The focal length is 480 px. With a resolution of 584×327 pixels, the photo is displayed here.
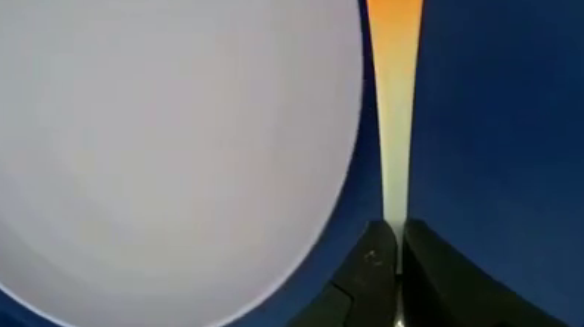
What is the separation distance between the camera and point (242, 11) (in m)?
0.22

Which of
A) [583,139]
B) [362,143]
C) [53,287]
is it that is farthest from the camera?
[53,287]

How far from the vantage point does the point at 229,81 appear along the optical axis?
9.03 inches

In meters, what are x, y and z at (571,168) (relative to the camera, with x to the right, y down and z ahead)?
(0.112, 0.002, 0.178)

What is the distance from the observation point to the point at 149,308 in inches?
9.49

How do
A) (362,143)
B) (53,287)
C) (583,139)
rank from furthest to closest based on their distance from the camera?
1. (53,287)
2. (362,143)
3. (583,139)

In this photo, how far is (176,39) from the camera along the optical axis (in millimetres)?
240

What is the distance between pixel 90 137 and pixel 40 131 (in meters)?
0.03

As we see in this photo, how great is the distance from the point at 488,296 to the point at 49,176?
0.27 meters

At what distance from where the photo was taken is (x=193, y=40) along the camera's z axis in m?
0.23

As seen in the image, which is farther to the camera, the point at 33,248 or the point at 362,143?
the point at 33,248

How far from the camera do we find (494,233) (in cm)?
19.6

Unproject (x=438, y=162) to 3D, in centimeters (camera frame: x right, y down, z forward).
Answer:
(6.4, 0.0, 20.2)

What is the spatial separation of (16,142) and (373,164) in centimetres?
20.4

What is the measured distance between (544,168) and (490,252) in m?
0.04

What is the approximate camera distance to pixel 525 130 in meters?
0.18

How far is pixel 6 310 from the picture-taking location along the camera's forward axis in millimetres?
325

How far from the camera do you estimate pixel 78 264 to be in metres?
0.27

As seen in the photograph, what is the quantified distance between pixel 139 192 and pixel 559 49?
214 millimetres

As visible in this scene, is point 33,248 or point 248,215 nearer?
point 248,215

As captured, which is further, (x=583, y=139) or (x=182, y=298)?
(x=182, y=298)

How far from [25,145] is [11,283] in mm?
76

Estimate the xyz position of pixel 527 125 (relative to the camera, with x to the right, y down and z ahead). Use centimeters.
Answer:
(9.6, -1.5, 18.3)
